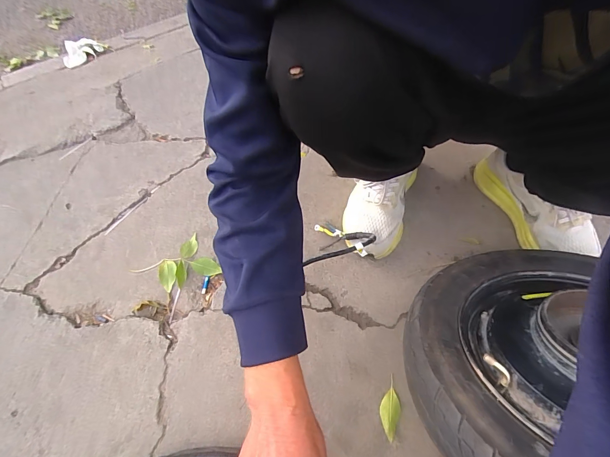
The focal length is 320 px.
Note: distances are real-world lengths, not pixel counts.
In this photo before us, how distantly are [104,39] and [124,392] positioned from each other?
144.0 centimetres

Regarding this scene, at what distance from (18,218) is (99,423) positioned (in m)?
0.505

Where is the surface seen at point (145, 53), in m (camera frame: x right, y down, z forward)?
(-0.572, -0.627, 1.161)

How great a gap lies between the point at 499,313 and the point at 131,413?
0.512m

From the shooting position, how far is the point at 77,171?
0.781 m

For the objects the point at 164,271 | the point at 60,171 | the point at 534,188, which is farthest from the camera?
the point at 60,171

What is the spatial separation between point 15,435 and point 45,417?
39 mm

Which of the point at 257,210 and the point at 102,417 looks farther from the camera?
the point at 102,417

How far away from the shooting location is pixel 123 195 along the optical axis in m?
0.722

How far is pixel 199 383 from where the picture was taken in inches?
18.54

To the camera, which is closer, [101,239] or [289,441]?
[289,441]

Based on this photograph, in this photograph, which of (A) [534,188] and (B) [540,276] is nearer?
(B) [540,276]

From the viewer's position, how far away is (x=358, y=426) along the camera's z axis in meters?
0.433

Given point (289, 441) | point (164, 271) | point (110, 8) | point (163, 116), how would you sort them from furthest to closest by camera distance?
point (110, 8) > point (163, 116) > point (164, 271) > point (289, 441)

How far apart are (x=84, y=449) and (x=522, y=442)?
20.50 inches

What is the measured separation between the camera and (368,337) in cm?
49.7

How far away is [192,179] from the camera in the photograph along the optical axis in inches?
28.69

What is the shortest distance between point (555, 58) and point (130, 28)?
167.4cm

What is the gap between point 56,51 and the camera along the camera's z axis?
133.4 centimetres

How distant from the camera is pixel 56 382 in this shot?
19.35 inches

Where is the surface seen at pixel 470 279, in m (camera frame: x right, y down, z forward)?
(0.229, 0.070, 0.448)

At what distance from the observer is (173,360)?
1.630 feet

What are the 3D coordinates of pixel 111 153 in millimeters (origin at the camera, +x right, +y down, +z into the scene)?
(-482, -188, 806)
